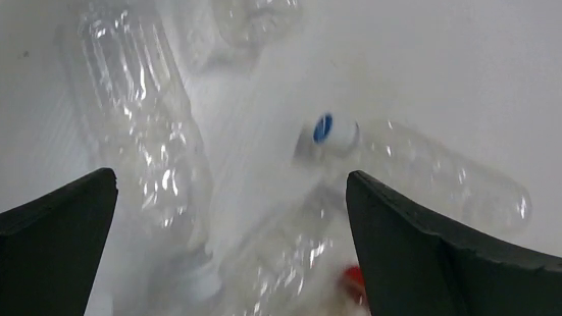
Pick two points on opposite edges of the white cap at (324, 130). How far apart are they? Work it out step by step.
Real size ≈ 3.0 cm
Edges: (321, 116), (329, 153)
Size in pixels = sqrt((329 - 321)^2 + (153 - 116)^2) = 38 px
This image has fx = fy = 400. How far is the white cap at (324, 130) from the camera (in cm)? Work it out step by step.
Depth = focal length * real size / size in pixels = 400 * 3.0 / 38 = 31.6 cm
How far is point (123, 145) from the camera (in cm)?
29.0
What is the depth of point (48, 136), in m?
0.27
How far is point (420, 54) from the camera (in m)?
0.41
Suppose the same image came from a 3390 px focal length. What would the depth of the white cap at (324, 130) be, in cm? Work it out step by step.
Depth = focal length * real size / size in pixels = 3390 * 3.0 / 38 = 267.6 cm
